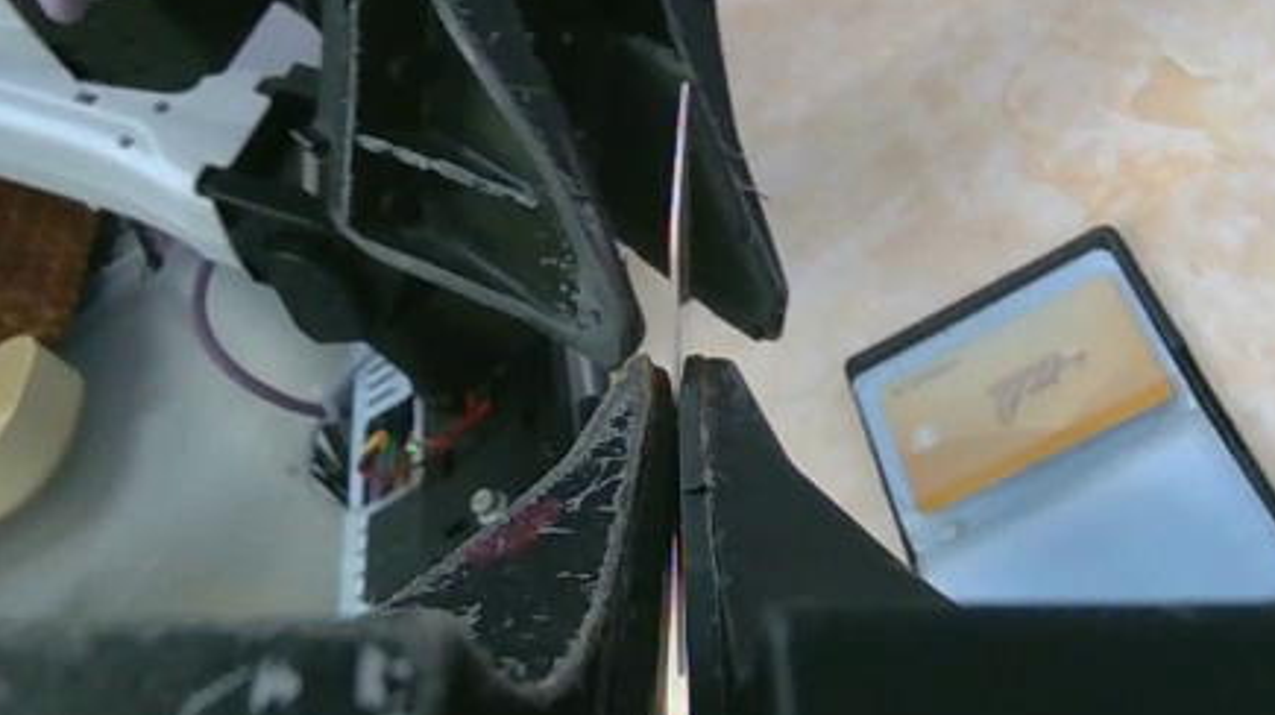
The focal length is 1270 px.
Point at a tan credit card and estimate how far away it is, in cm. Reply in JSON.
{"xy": [1053, 379], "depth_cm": 39.6}
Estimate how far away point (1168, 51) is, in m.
0.470
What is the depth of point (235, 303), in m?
0.722
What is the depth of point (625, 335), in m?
0.236
